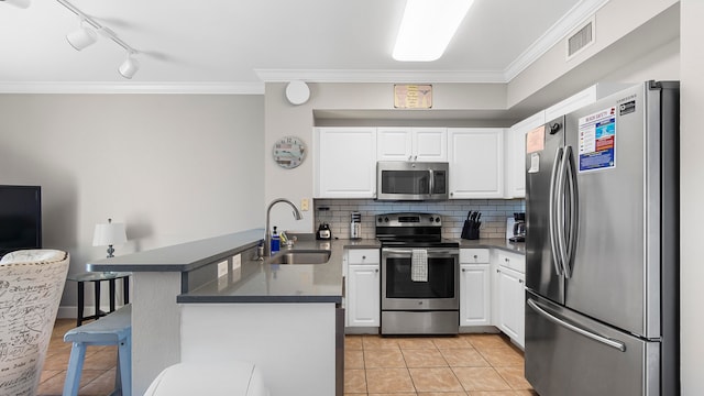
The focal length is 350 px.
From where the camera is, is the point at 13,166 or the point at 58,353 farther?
the point at 13,166

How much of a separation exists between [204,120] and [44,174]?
5.89 feet

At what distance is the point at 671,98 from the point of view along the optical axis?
1447 millimetres

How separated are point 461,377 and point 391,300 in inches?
36.1

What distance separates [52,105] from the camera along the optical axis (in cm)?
381

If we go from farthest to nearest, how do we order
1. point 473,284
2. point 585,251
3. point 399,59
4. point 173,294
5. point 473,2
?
1. point 473,284
2. point 399,59
3. point 473,2
4. point 585,251
5. point 173,294

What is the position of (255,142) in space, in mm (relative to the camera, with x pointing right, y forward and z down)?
(-1056, 3871, -609)

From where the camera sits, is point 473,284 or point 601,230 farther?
point 473,284

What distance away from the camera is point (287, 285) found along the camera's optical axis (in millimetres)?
1462

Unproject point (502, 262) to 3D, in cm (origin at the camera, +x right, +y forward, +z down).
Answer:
(135, 317, 58)

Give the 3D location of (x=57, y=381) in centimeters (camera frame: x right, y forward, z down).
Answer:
(-208, 249, 129)

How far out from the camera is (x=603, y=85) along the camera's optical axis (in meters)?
2.10

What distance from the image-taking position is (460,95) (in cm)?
344

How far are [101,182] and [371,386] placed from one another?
350 cm

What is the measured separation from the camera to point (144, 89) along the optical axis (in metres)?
3.80

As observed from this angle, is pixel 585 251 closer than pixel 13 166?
Yes

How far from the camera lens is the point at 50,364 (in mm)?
2725

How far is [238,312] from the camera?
1.33 m

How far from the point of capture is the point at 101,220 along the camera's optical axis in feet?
12.5

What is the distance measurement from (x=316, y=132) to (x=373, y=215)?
109 centimetres

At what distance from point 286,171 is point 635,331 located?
9.17 ft

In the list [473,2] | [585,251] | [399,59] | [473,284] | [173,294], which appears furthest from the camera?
[473,284]

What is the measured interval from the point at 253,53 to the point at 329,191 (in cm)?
143
